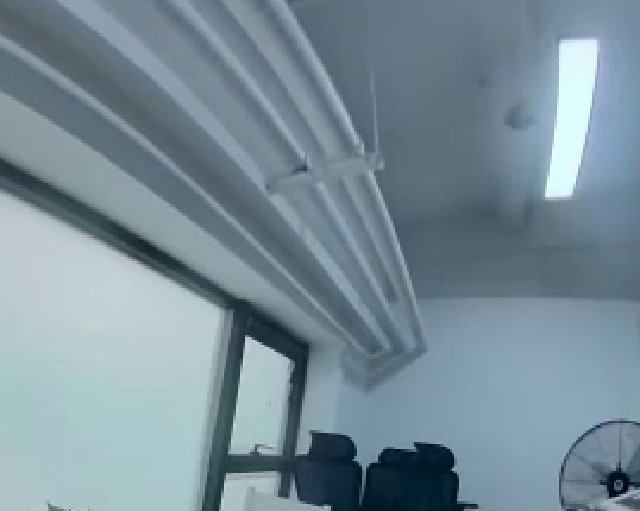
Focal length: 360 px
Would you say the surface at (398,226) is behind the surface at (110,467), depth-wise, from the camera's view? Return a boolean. True
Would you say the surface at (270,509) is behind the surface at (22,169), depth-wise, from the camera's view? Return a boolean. True
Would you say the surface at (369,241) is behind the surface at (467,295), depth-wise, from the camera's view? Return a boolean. False
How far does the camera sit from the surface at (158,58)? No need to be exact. 891 millimetres
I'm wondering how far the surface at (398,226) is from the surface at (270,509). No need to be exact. 2988 millimetres
